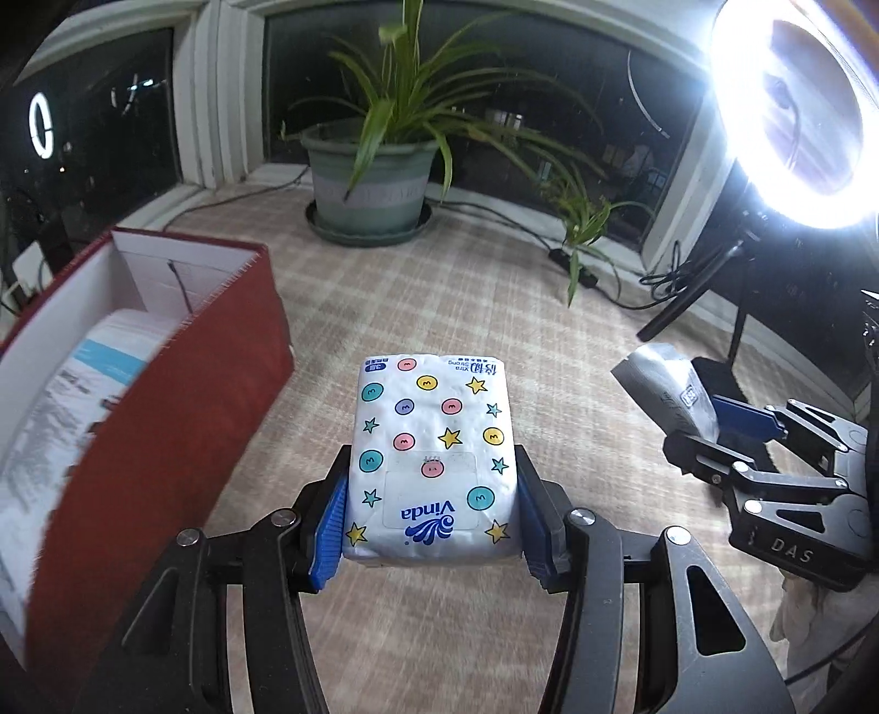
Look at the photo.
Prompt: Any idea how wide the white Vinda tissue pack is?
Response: 51 mm wide.

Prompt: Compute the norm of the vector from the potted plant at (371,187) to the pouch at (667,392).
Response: That's roughly 297 mm.

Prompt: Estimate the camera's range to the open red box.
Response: Estimated at 107 mm.

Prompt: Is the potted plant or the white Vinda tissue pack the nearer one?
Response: It's the white Vinda tissue pack.

